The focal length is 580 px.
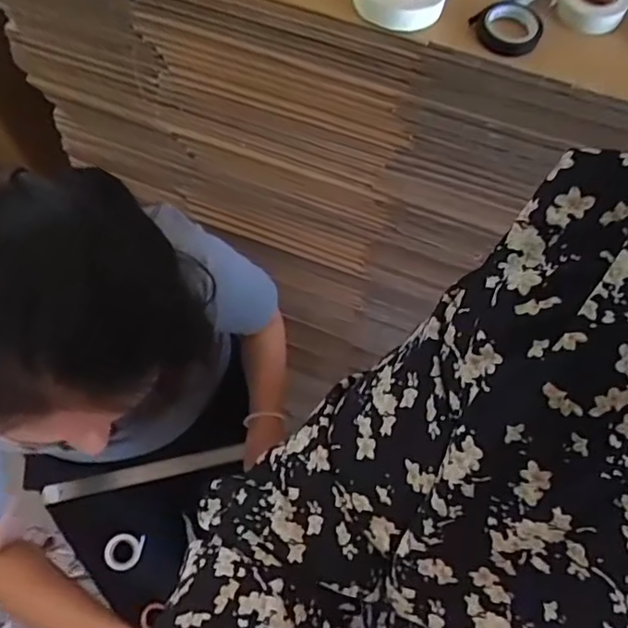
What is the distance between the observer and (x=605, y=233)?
0.210 m

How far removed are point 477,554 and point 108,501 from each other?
0.774 metres

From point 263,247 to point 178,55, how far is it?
0.328 metres

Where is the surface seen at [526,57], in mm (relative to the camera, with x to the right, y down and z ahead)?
(171, -206, 465)

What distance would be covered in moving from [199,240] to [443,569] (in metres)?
0.465

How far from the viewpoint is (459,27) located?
47.1cm

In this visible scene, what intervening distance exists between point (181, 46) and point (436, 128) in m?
0.269

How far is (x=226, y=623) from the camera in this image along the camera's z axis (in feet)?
0.903

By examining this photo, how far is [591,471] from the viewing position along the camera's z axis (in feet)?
0.713

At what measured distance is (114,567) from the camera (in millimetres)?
855

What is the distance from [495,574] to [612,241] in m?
0.152

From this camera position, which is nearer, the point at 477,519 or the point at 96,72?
the point at 477,519

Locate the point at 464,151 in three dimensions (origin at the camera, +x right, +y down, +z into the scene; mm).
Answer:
(145, -157, 561)

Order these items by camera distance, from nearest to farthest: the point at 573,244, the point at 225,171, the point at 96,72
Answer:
1. the point at 573,244
2. the point at 96,72
3. the point at 225,171

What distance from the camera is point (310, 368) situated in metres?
1.257

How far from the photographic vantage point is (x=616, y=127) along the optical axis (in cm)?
46.9

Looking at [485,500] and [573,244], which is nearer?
[573,244]

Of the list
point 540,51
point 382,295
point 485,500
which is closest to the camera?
point 485,500

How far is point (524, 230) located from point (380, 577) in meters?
0.192

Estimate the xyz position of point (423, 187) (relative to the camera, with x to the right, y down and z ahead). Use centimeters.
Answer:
(11.7, -13.5, 62.0)

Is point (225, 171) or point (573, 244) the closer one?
point (573, 244)

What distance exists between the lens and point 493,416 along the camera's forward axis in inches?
8.77

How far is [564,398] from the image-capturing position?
21.1 centimetres
